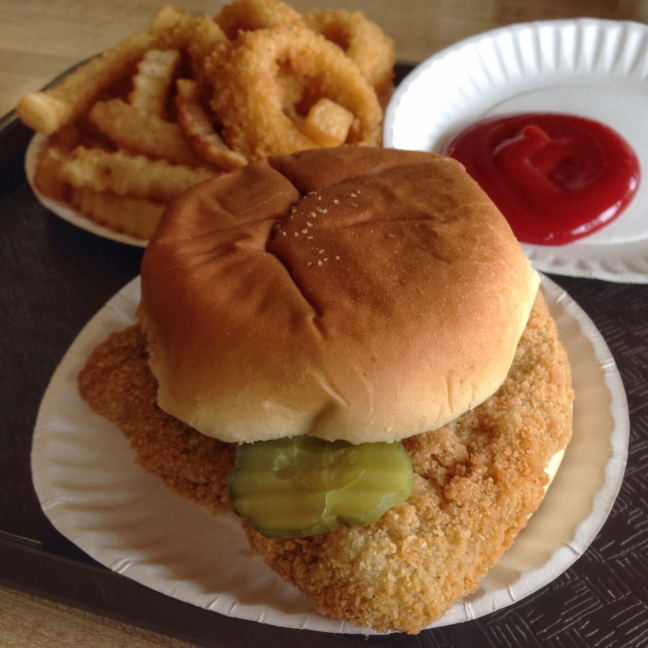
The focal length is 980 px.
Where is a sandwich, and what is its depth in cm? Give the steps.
Position in the image: (346, 376)
Edge pixels: (199, 186), (494, 563)
Size in the image = √((494 − 199)² + (563 − 186)²) = 479 px
Actual size ≈ 11.7 cm
Distance = focal length × actual size ÷ size in the image = 980 × 11.7 ÷ 479 = 23.9 cm
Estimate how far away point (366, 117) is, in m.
0.388
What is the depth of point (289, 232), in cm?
25.4
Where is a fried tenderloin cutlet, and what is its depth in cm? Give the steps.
Position in the image: (416, 531)
Edge pixels: (137, 461), (541, 499)
Size in the image = √((541 − 137)² + (499 − 461)²) = 406 px
Actual size ≈ 10.3 cm
Distance = focal length × actual size ÷ size in the image = 980 × 10.3 ÷ 406 = 24.9 cm
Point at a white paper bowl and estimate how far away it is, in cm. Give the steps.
Position in the image: (222, 549)
Edge pixels: (40, 499), (621, 481)
Size in the image = √((621 − 40)² + (499 − 481)²) = 581 px
Actual size ≈ 16.1 cm
Distance = focal length × actual size ÷ size in the image = 980 × 16.1 ÷ 581 = 27.2 cm
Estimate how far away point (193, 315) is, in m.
0.238
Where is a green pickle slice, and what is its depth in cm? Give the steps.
Position in the image: (317, 484)
Edge pixels: (230, 491), (413, 478)
Size in the image = √((413 − 230)² + (491 − 478)²) = 183 px
Actual size ≈ 4.4 cm
Distance = focal length × actual size ÷ size in the image = 980 × 4.4 ÷ 183 = 23.6 cm
